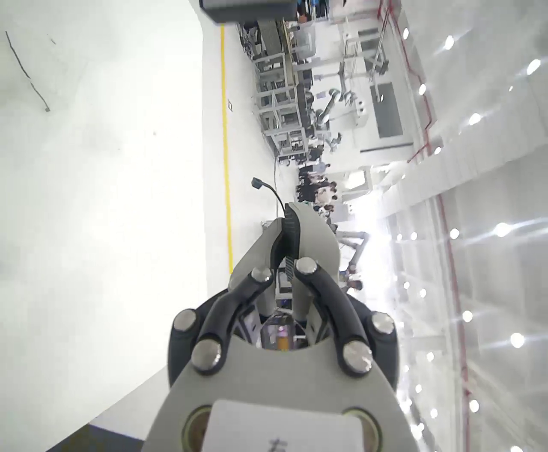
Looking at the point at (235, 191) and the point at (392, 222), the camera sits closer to the point at (235, 191).
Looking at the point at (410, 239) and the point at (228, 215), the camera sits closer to the point at (228, 215).
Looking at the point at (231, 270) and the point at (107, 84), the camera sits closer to the point at (107, 84).
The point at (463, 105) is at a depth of 4.02 meters.
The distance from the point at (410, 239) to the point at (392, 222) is 0.90 meters.
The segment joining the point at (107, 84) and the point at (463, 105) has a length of 5.93 meters.
